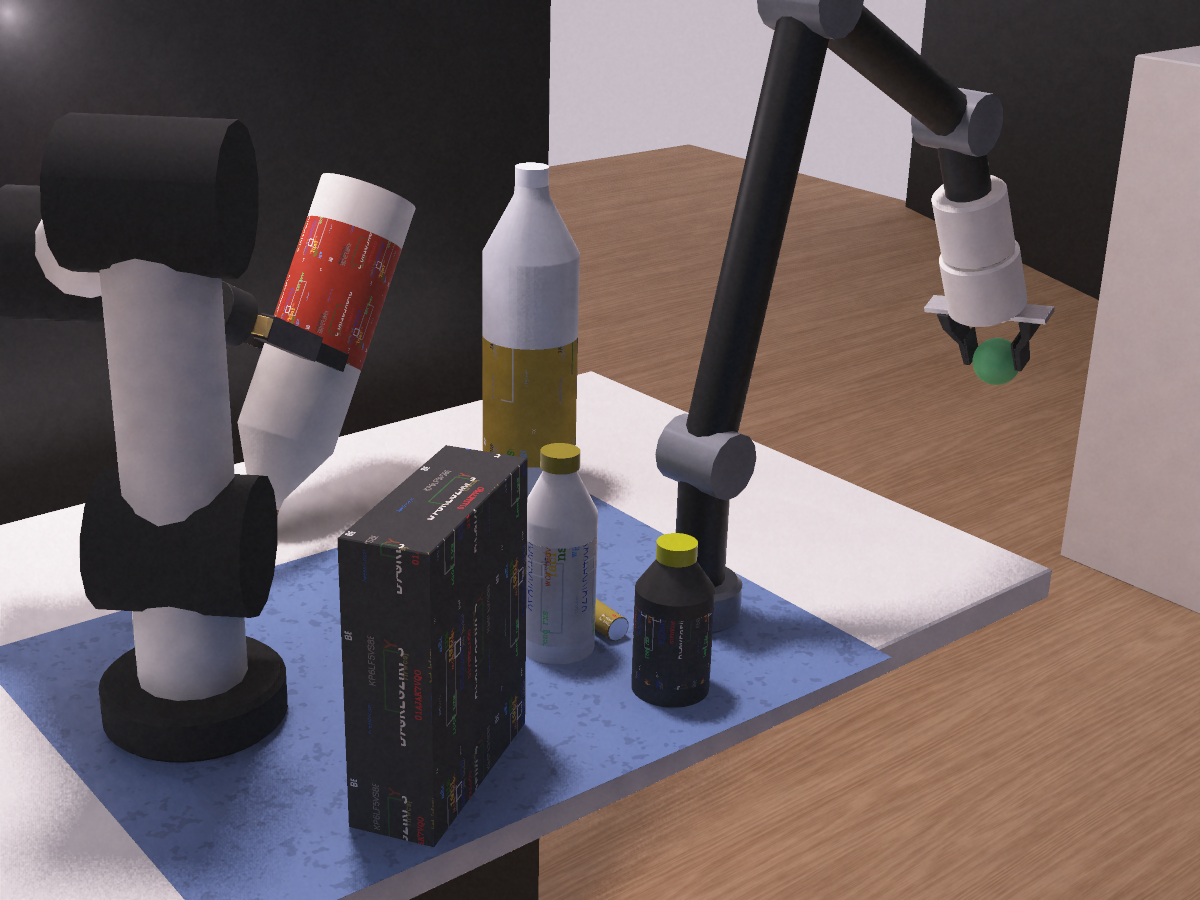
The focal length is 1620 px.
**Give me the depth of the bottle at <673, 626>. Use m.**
1.17

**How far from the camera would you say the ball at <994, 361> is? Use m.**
1.53

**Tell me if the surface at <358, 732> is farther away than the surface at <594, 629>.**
No.

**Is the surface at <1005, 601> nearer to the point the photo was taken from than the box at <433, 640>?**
No.

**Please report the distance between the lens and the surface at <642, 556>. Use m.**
1.42

